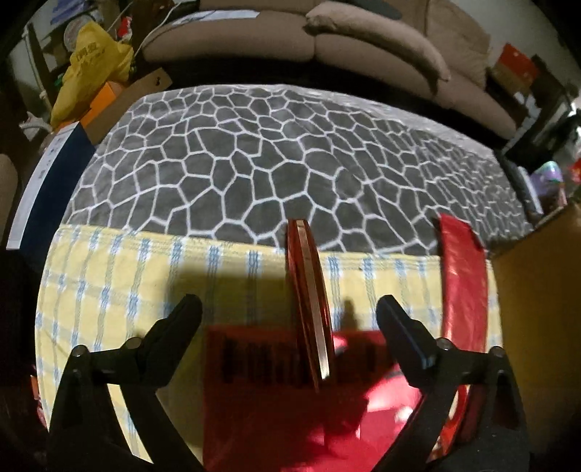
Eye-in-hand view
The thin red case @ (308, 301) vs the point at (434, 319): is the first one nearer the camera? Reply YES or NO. YES.
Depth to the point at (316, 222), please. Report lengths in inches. The camera is 6.9 inches from the point at (316, 222).
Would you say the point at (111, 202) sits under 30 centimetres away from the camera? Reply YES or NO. YES.
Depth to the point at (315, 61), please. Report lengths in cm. It's 57.9 centimetres away.
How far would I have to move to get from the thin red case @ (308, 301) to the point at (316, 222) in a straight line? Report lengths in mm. About 70 millimetres.
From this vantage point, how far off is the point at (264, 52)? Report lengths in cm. 54.0 centimetres or so.
